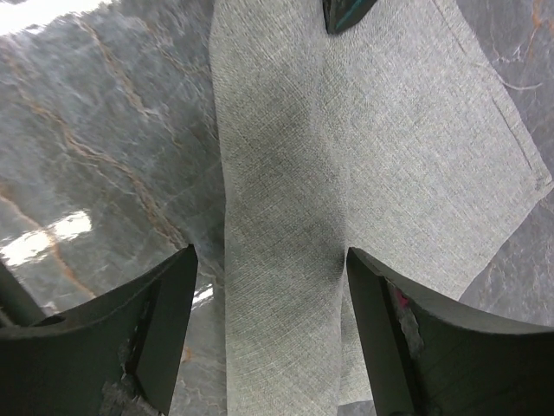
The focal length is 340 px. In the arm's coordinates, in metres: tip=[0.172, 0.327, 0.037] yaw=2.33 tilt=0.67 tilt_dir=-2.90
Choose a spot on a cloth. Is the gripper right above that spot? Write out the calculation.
Cloth: at (377, 138)
Where the gripper would land: (271, 256)
Error right in the picture ≈ 0.069 m
Error up in the picture ≈ 0.046 m
Picture right, in the arm's axes = (cos(yaw), sin(yaw)) = (cos(2.33), sin(2.33)) = (-0.688, 0.725)
Picture up, in the arm's axes = (-sin(yaw), cos(yaw)) = (-0.725, -0.688)
Move = error right × picture right + error up × picture up = 0.069 × (-0.688, 0.725) + 0.046 × (-0.725, -0.688) = (-0.081, 0.018) m
New position = tip + move = (0.172, 0.327) + (-0.081, 0.018) = (0.091, 0.345) m
Length of the move = √((-0.081)² + 0.018²) = 0.083 m
Lined up (within 0.02 m)? 0.083 ≥ 0.02, so no
